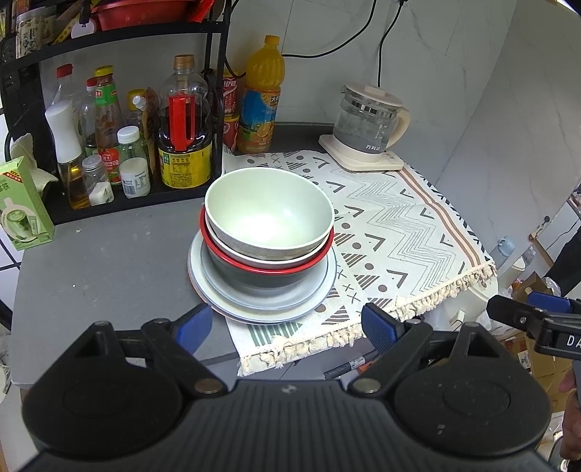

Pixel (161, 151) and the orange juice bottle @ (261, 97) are 235 mm apart.
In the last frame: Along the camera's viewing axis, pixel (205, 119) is 403 mm out.
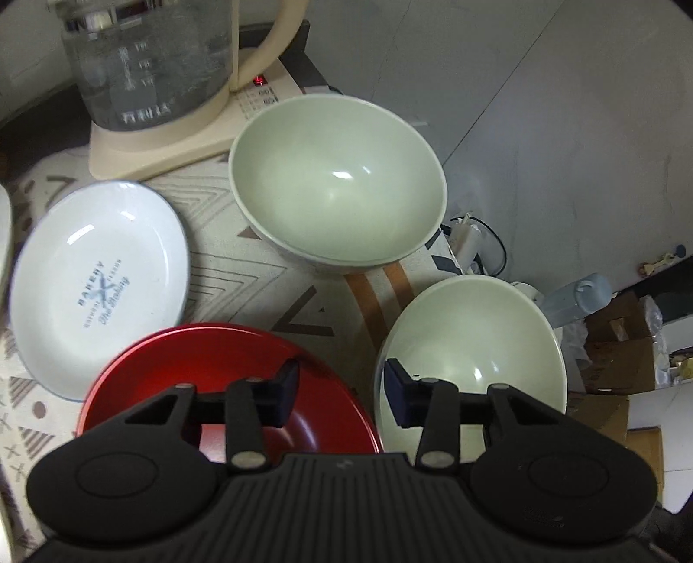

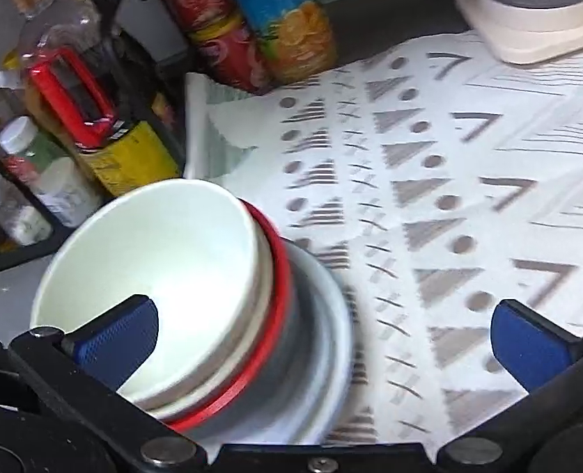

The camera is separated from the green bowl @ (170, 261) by 339 mm.
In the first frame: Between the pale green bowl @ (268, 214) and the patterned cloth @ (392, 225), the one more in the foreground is the pale green bowl.
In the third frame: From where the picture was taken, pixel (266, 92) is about 546 mm away.
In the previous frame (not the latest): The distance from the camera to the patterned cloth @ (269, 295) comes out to 233 mm.
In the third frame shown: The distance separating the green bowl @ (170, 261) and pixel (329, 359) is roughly 123 mm.
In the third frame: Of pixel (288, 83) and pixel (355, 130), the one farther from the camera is pixel (288, 83).
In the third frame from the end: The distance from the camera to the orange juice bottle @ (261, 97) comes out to 498 mm.
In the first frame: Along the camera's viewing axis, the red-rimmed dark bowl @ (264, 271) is 272 mm out.
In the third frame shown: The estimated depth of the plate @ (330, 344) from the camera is 307 mm.
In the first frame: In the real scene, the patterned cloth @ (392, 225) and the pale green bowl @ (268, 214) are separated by 286 mm, point to point.
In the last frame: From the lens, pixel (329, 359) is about 301 mm away.
